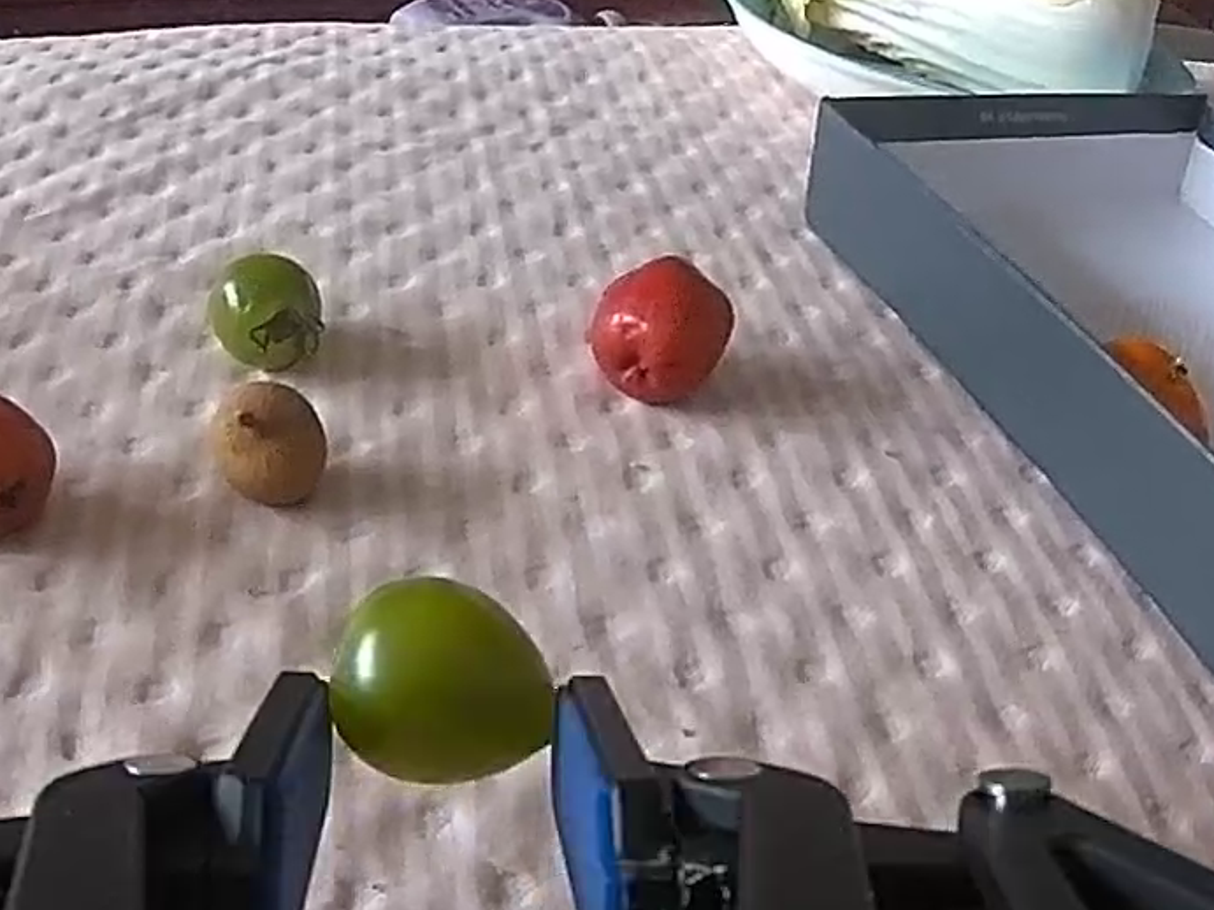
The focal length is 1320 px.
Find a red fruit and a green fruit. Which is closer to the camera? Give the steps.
Red fruit: pixel (656, 334), depth ≈ 31.0 cm
Green fruit: pixel (441, 691), depth ≈ 15.1 cm
Depths: 15.1 < 31.0
Closer to the camera: green fruit
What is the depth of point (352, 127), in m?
0.463
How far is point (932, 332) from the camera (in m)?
0.346
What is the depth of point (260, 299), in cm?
32.0
